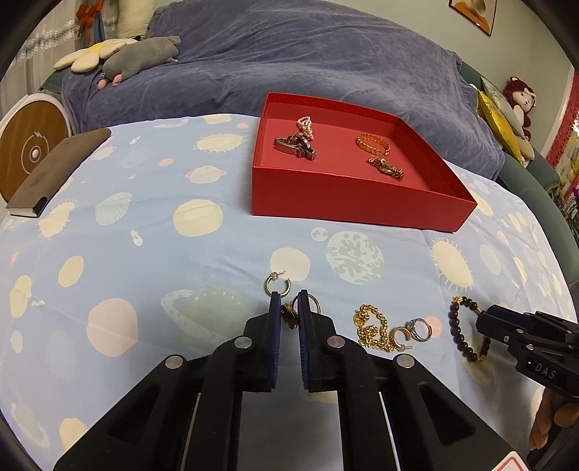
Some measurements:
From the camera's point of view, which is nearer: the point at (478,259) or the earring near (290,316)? That's the earring near (290,316).
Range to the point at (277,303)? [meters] Roughly 0.110 m from the viewpoint.
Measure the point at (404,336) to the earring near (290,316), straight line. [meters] 0.087 m or so.
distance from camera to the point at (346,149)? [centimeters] About 29.9 cm from the camera.
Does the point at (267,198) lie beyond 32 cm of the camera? Nope
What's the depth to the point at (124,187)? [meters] 0.193 m from the camera.
